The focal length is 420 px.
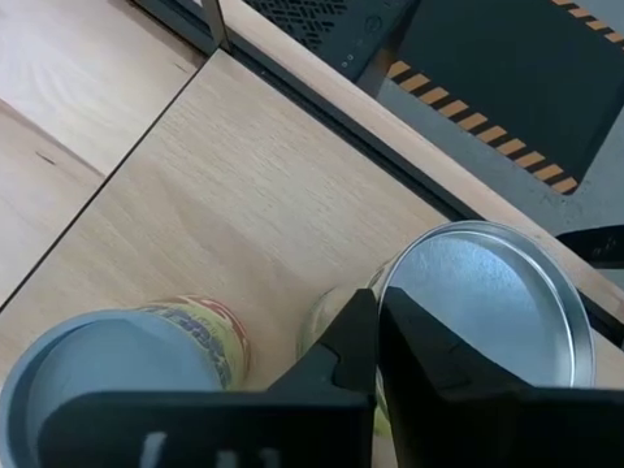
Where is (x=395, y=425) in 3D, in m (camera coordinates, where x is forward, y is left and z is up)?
(0.081, -0.017, -0.038)

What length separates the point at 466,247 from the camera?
13.1 cm

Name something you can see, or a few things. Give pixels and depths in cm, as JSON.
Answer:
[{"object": "light plywood shelf", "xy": [238, 208], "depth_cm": 21.0}]

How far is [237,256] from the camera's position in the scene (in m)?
0.208

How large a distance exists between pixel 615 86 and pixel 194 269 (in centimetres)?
129.1

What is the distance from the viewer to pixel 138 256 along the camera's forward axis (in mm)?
207

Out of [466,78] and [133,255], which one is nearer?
[133,255]

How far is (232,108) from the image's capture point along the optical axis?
0.214m

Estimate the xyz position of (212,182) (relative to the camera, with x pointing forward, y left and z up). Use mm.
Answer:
(211, 48, 25)

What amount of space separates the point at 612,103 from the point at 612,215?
29.6 cm

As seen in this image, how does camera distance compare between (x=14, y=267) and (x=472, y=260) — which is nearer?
(x=472, y=260)

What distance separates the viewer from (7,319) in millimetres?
204

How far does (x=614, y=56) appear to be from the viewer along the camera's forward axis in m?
1.078

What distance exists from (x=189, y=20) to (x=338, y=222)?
15.3 cm

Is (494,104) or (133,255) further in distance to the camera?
(494,104)

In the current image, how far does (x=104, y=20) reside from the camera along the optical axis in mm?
265

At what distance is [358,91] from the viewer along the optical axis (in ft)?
0.772

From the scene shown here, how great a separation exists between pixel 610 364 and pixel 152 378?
22.1cm
